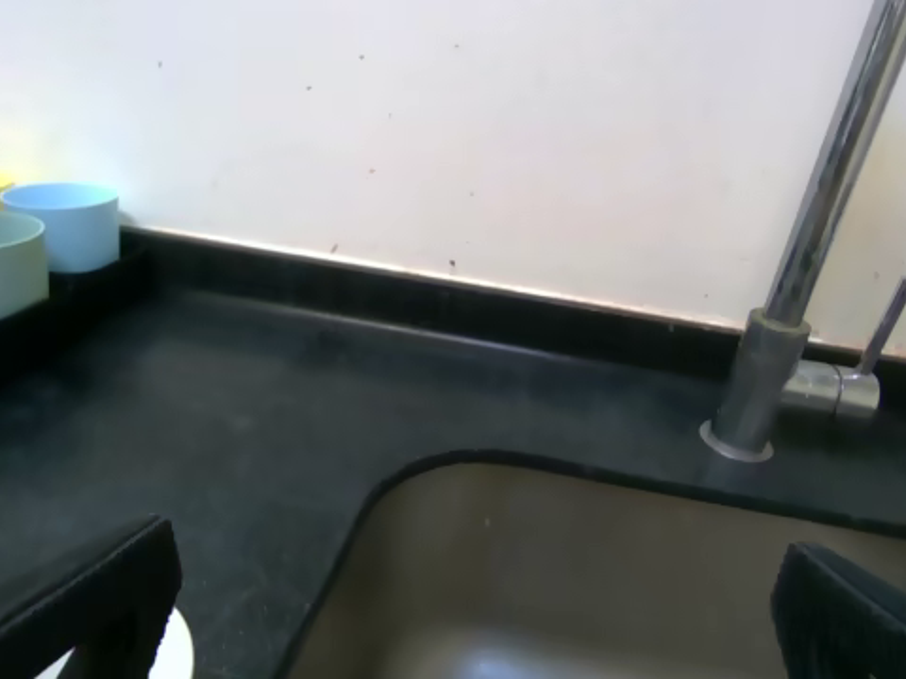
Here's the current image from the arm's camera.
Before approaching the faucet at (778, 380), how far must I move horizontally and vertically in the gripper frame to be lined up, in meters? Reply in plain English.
To center the faucet at (778, 380) on the tool axis, the gripper moves 0.179 m right and 0.120 m down.
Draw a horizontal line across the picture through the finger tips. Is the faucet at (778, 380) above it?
Yes.
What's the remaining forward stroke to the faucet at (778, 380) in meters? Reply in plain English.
Along the tool axis, the faucet at (778, 380) sits beyond the tool tip by 0.255 m.
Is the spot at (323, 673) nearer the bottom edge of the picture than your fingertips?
Yes.
